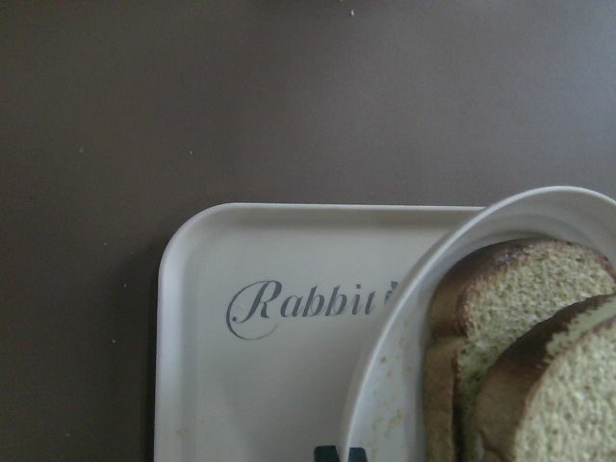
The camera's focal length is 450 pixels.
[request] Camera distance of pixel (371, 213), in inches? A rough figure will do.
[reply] Looks like 9 in.
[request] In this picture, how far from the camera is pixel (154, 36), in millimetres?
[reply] Roughly 232 mm from the viewpoint.
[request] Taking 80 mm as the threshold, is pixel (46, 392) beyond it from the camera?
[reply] yes
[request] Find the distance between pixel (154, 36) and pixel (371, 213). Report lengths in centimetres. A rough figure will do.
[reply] I'd say 15 cm.
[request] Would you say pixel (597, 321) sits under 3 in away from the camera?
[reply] no
